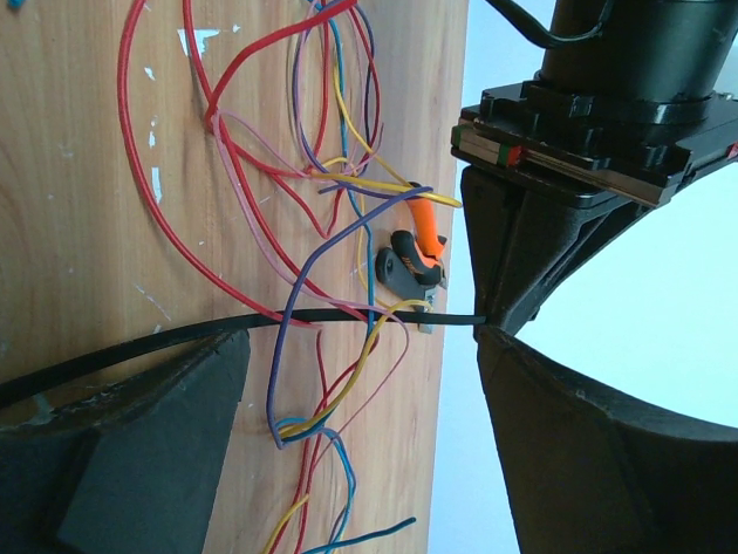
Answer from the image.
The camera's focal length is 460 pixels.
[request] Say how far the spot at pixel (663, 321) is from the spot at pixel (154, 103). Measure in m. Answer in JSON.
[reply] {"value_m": 0.587}
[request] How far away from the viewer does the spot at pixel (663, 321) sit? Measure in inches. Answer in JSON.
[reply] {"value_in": 21.0}
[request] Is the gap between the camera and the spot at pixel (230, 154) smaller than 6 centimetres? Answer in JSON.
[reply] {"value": false}
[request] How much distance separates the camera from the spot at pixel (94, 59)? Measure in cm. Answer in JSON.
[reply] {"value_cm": 9.5}
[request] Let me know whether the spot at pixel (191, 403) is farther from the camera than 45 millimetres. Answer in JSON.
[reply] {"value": true}
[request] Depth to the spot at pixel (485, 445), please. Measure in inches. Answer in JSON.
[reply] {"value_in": 24.4}
